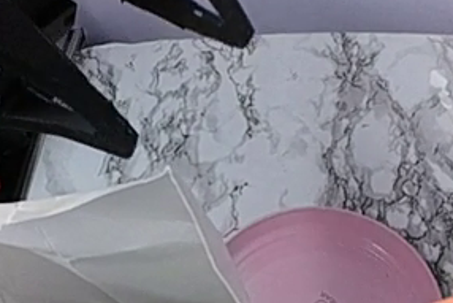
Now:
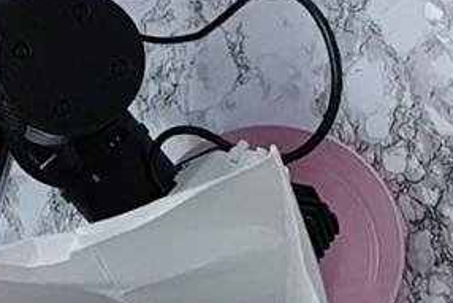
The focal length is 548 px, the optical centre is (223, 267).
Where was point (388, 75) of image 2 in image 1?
[394, 131]
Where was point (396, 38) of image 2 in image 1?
[403, 94]
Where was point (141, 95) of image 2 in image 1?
[152, 145]
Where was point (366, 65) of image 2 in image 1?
[373, 121]
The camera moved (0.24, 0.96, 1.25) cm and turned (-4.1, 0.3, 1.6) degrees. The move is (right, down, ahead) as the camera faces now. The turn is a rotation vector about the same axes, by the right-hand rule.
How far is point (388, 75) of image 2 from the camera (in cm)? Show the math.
In image 1: (394, 131)
Lens distortion: too large to triangulate
Depth by eye: about 51.6 cm
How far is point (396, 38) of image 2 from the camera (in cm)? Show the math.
In image 1: (403, 94)
Lens distortion: too large to triangulate
Depth by eye: about 54.2 cm
